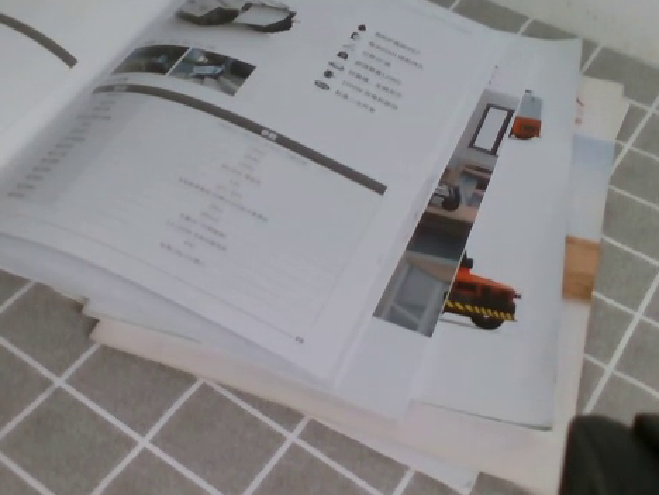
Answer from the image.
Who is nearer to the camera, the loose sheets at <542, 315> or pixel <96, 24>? The loose sheets at <542, 315>.
